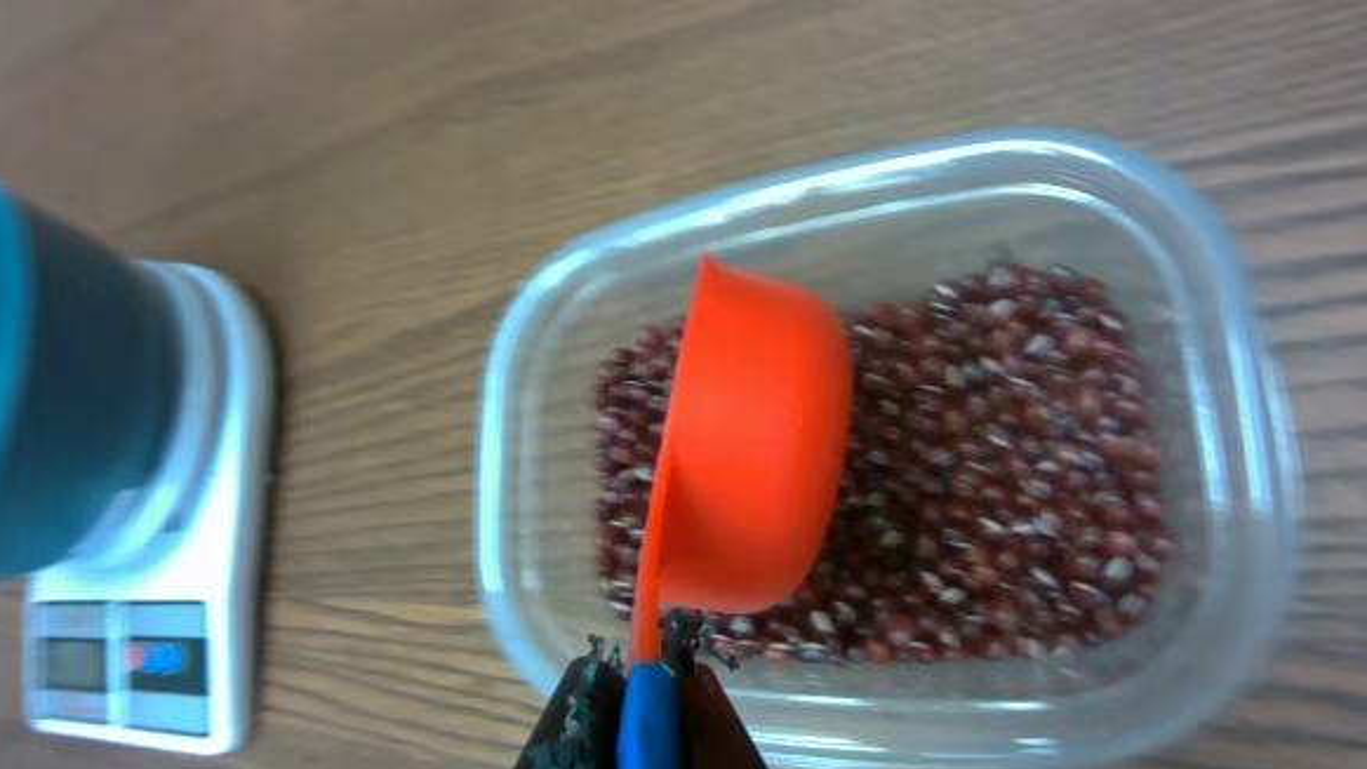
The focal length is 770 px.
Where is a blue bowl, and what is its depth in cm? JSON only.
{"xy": [45, 330], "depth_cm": 26.3}
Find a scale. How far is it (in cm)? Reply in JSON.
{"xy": [139, 612], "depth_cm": 33.7}
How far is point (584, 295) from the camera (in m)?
0.193
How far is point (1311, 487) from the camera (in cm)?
17.1
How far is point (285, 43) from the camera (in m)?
0.405
